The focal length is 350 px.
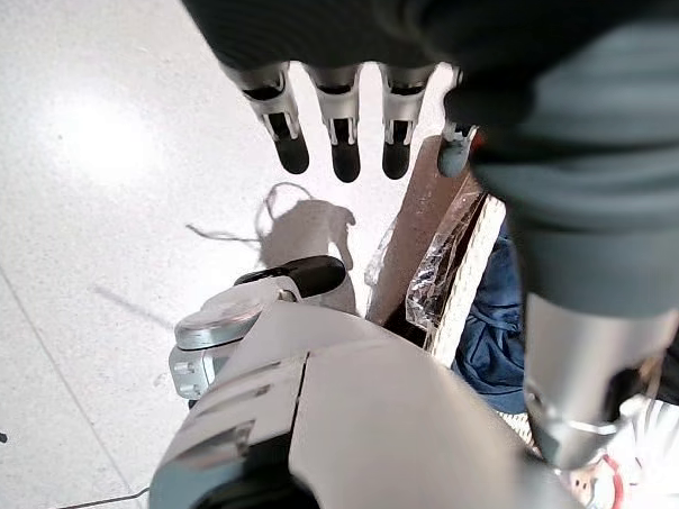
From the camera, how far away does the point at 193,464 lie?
88mm

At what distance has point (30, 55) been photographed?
0.572 m

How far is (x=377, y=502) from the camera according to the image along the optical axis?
0.225ft

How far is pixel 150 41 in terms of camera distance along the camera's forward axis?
23.30 inches

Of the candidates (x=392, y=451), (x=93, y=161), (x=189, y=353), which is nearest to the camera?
(x=392, y=451)

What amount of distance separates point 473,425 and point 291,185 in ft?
1.924

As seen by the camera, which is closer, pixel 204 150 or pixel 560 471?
pixel 560 471

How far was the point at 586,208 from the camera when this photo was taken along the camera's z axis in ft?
0.169

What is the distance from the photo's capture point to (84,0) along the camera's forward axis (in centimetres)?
57.6

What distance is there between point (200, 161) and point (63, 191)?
8.65 inches

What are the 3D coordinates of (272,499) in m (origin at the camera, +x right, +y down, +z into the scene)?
(-0.016, 0.058, 0.082)

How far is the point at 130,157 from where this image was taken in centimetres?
60.1

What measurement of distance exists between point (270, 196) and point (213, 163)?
0.108 m

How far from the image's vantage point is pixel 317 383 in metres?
0.106

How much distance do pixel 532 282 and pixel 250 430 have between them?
79 mm

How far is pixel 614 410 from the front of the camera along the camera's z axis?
0.240 ft

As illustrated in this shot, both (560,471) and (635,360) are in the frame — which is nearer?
(635,360)

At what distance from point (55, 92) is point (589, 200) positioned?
29.86 inches

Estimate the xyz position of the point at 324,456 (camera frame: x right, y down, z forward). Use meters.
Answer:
(-0.004, 0.048, 0.081)

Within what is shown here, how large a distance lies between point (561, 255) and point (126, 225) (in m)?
0.678

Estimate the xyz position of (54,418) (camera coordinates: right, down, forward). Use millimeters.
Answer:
(-492, 285, 614)

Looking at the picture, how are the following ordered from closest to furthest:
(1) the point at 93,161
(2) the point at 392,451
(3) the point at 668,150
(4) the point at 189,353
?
(3) the point at 668,150 < (2) the point at 392,451 < (4) the point at 189,353 < (1) the point at 93,161

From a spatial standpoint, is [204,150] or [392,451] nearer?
[392,451]
